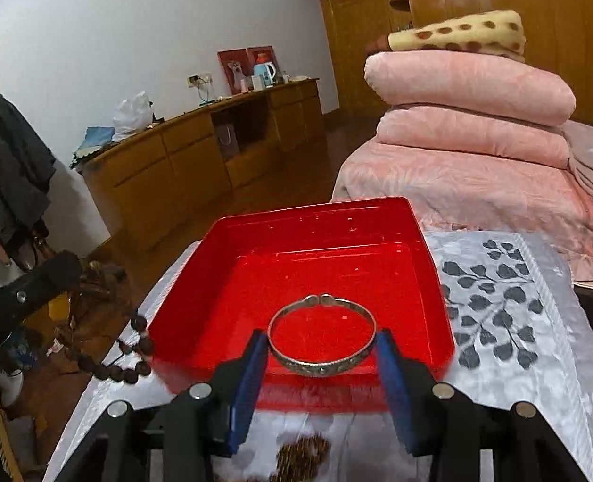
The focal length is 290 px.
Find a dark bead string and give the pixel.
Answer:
(133, 358)

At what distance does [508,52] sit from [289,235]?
2.862 ft

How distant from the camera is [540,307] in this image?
21.7 cm

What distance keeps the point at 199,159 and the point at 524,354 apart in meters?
1.799

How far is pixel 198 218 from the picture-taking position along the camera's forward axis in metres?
1.753

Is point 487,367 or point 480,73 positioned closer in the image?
point 487,367

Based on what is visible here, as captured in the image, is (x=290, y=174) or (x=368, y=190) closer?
(x=368, y=190)

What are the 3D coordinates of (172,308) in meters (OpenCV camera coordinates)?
(-0.125, 0.065, 0.266)

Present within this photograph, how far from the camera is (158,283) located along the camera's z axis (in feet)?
1.337

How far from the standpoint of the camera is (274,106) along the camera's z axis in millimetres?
2122

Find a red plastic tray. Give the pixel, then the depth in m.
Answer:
(312, 226), 0.369 m

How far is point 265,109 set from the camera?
83.03 inches

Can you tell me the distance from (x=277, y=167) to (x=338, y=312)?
2056mm

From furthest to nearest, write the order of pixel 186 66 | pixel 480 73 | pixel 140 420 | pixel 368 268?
pixel 186 66
pixel 480 73
pixel 368 268
pixel 140 420

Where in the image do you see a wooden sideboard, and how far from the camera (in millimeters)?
(189, 155), 1612 millimeters

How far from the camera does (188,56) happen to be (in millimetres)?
1847

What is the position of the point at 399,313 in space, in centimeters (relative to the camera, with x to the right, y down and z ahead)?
(10.3, 7.2, 27.1)

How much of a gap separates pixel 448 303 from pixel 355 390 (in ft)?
0.502

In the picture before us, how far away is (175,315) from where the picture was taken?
0.881 feet

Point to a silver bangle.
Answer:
(321,368)

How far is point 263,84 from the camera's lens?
6.737ft

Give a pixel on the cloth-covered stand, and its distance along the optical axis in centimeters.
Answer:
[510, 325], 21.5 centimeters
